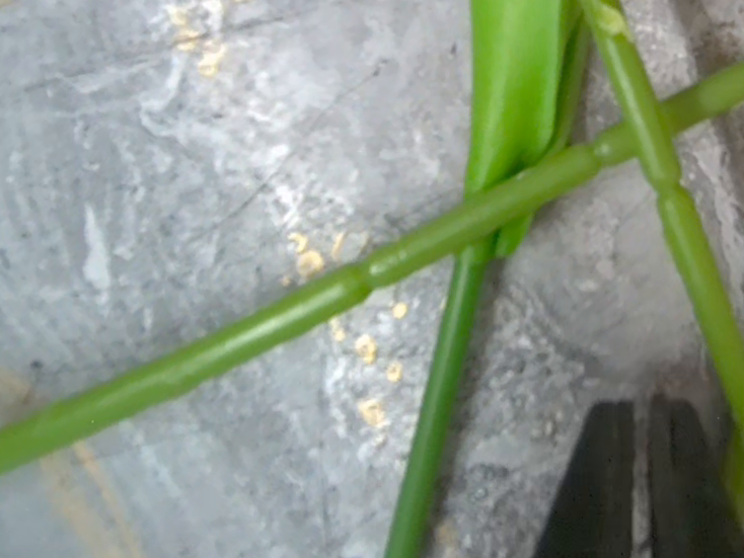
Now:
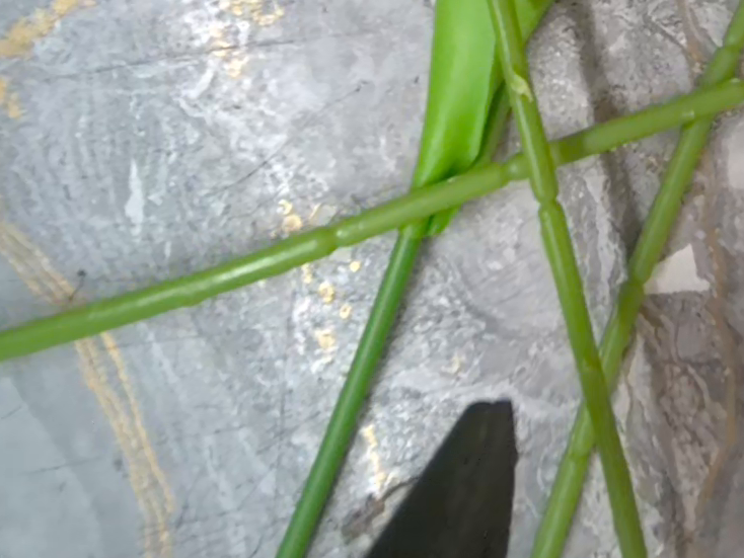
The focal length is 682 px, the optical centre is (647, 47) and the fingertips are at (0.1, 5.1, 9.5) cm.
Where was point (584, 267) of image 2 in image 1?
[707, 273]
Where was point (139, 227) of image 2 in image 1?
[106, 293]
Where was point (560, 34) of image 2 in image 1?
out of view
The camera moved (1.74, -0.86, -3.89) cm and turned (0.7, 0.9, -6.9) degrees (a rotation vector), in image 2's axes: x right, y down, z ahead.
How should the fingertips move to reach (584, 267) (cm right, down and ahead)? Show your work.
Same point in image 1: (707, 273)
Lens distortion: small
Corrected for the turn = (707, 273) rotated by (-0.7, -0.9, 6.9) degrees = (668, 287)
Parallax in x = 668 - 584 = 84 px
Pixels from centre = 668 - 647 = 21 px
Depth = (focal length * move right - pixels from centre * move ahead) / parallax = (682 * 1.74 - 21 * (-3.89)) / 84 = (1186.68 - (-81.69)) / 84 = 1268.37 / 84 = 15.1 cm
Right of the camera: about -1.4 cm
Down from the camera: about 4.5 cm
From the fingertips = (right, down, depth) - fingertips = (-1.4, 4.5, 15.1) - (0.1, 5.1, 9.5) = (-1.5, -0.6, 5.6) cm
Would closing now pinch that exact spot? no
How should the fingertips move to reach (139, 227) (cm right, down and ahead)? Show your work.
Same point in image 1: (106, 293)
Lens distortion: small
Corrected for the turn = (106, 293) rotated by (-0.7, -0.9, 6.9) degrees = (59, 237)
Parallax in x = 59 - 139 = -80 px
Pixels from centre = 59 - 647 = -588 px
Depth = (focal length * move right - pixels from centre * move ahead) / parallax = (682 * 1.74 - (-588) * (-3.89)) / (-80) = (1186.68 - 2287.32) / (-80) = -1100.64 / (-80) = 13.8 cm
Right of the camera: about -10.3 cm
Down from the camera: about 3.4 cm
From the fingertips = (right, down, depth) - fingertips = (-10.3, 3.4, 13.8) - (0.1, 5.1, 9.5) = (-10.4, -1.7, 4.3) cm
Would closing now pinch that exact spot? no
